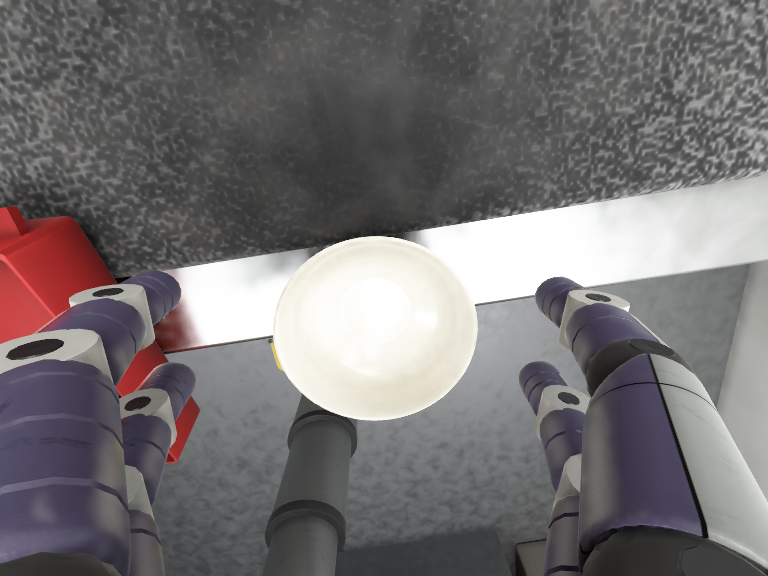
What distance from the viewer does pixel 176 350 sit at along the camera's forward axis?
0.963ft

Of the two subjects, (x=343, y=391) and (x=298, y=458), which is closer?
(x=343, y=391)

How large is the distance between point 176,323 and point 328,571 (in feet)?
1.37

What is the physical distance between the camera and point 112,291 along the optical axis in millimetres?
141

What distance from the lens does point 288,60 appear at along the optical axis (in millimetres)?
206

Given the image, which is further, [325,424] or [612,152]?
[325,424]

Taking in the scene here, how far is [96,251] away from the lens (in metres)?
0.23

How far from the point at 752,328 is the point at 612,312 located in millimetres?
1783

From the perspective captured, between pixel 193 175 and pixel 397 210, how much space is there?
14.6cm

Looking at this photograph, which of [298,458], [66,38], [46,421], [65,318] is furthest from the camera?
[298,458]

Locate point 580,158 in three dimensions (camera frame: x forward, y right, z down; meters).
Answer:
(0.233, 0.143, -0.094)

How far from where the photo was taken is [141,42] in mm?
199

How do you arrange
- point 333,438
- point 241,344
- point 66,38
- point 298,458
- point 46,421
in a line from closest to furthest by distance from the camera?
point 46,421 → point 66,38 → point 298,458 → point 333,438 → point 241,344

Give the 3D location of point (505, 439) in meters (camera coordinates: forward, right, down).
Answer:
(1.479, 0.561, 0.699)

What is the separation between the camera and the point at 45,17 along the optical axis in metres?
0.19

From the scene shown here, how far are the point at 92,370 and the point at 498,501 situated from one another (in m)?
1.96

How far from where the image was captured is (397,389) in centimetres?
27.7

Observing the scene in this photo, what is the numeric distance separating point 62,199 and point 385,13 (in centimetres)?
25.5

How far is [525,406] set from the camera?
142.2 centimetres

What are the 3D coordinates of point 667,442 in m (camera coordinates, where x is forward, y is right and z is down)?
(0.065, 0.058, 0.031)

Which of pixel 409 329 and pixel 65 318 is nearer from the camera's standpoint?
pixel 65 318

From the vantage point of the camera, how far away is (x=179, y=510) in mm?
1537

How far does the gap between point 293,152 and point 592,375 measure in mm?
216
